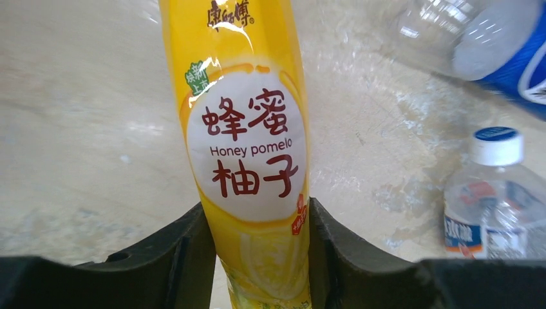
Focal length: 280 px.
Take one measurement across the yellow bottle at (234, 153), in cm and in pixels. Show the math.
True span ≈ 4.4 cm
Edges: (190, 161), (308, 141)
Span in pixels = √((308 - 190)² + (161 - 141)²) = 120 px
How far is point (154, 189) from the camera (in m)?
0.240
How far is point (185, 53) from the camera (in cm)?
9.1
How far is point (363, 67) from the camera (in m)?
0.213
